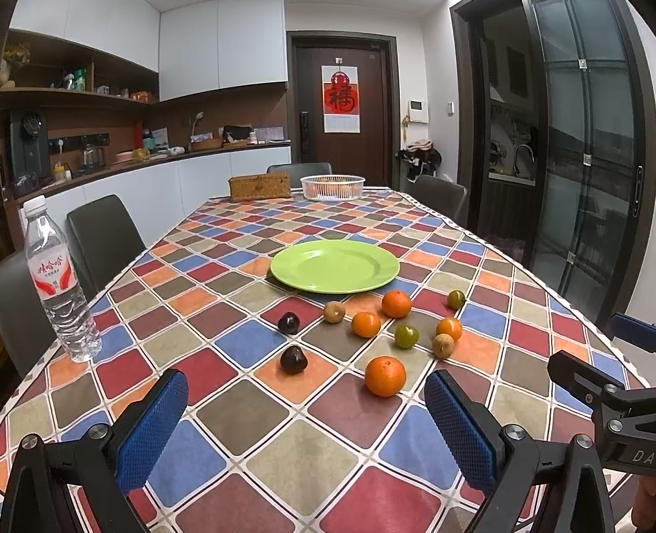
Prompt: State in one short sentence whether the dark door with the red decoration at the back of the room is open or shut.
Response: The door is shut.

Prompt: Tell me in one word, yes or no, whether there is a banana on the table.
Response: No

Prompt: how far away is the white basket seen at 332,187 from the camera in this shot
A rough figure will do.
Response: 106 cm

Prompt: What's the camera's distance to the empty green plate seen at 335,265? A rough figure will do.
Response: 51 cm

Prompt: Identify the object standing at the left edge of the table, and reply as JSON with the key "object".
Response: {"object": "water bottle"}

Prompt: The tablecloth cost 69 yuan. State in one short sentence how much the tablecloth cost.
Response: The tablecloth cost 69 yuan.

